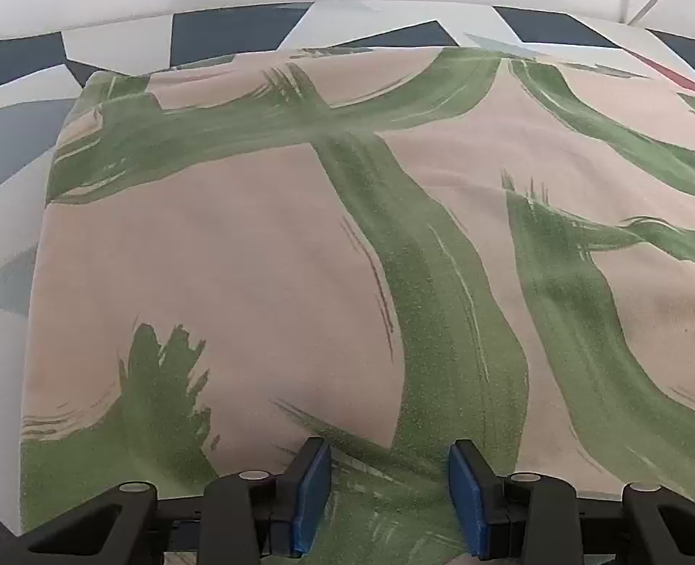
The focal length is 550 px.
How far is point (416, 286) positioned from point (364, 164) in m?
0.07

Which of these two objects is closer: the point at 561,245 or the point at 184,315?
the point at 184,315

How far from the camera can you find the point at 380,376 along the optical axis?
6.61 inches

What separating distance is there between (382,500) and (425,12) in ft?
1.25

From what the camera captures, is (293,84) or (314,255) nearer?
(314,255)

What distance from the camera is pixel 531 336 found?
179mm

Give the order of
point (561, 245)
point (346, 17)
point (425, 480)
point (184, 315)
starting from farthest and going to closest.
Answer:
point (346, 17), point (561, 245), point (184, 315), point (425, 480)

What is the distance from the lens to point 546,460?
0.15 meters

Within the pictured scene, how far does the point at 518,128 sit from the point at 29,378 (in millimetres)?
241

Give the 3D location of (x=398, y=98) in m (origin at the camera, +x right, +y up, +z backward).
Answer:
(0.025, 0.094, -0.272)

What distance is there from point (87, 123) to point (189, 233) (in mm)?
107

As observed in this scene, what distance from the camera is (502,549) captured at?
98 mm

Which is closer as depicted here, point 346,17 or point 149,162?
point 149,162

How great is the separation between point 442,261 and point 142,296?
108 mm

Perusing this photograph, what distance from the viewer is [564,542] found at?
74 mm

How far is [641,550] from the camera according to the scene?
7.1cm

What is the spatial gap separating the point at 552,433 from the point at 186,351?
0.380 feet

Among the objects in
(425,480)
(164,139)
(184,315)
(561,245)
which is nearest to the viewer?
(425,480)

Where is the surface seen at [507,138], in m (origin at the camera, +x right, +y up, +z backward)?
(0.076, 0.071, -0.255)

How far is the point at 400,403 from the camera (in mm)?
162

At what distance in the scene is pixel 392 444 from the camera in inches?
6.06

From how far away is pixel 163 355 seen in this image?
170mm

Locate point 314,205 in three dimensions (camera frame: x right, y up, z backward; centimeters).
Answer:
(-1.3, 3.0, -21.6)
